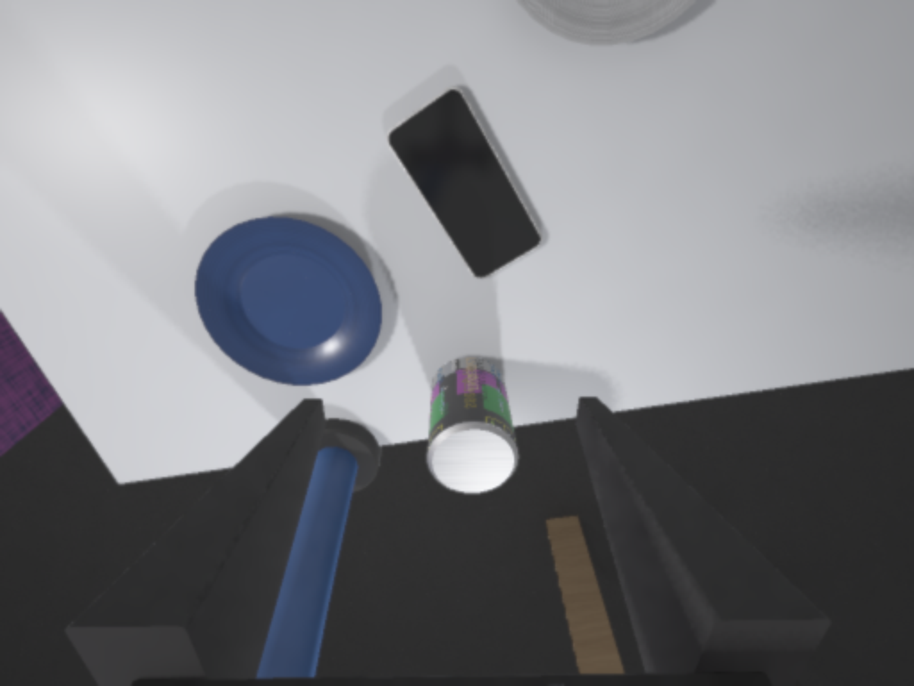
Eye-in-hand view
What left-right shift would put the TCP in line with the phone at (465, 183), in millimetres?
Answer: 12 mm right
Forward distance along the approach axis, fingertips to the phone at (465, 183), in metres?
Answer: 0.265 m
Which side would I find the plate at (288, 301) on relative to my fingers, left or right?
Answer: left
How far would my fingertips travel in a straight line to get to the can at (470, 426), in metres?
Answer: 0.215 m
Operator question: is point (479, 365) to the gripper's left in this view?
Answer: no
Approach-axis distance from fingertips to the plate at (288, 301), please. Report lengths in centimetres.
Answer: 26.9 cm
